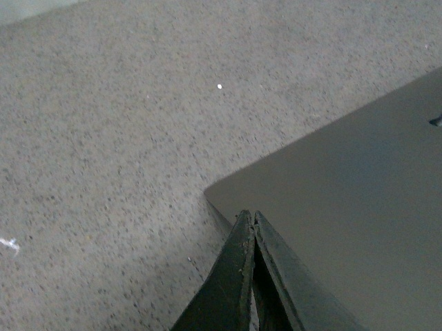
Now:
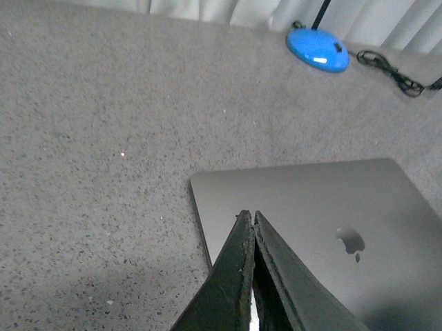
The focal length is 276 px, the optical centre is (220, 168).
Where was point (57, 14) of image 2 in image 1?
out of view
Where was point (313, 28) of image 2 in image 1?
out of view
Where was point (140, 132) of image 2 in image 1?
[130, 156]
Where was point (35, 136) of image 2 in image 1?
[17, 212]
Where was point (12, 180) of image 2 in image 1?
[9, 277]
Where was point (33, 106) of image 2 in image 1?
[3, 174]
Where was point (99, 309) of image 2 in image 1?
out of view
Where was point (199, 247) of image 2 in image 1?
hidden
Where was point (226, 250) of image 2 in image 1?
on the gripper
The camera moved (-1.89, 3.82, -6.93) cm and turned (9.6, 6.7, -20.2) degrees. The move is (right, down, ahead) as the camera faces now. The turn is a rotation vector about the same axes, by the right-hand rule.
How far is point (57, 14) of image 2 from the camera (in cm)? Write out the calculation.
In image 1: out of view, so can't triangulate
Depth: about 40.8 cm
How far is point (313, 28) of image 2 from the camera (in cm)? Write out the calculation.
In image 1: out of view, so can't triangulate
Depth: about 56.5 cm
